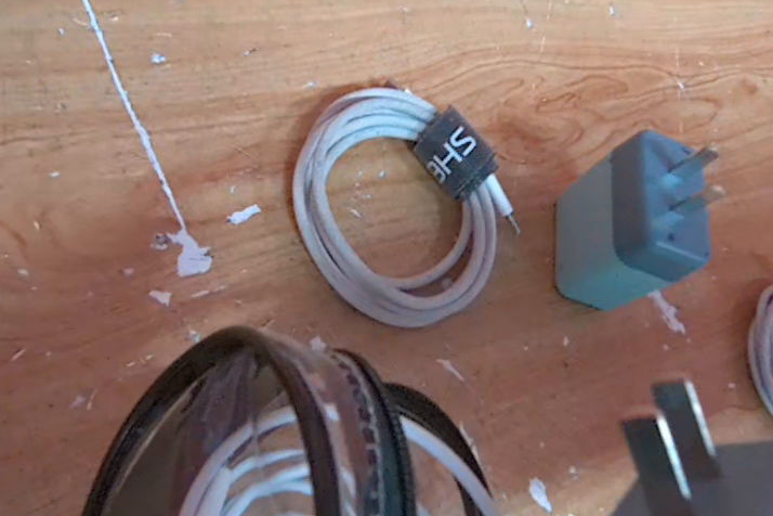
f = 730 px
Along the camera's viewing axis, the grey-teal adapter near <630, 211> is 0.23 meters out.
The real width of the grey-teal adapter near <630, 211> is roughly 0.05 meters.
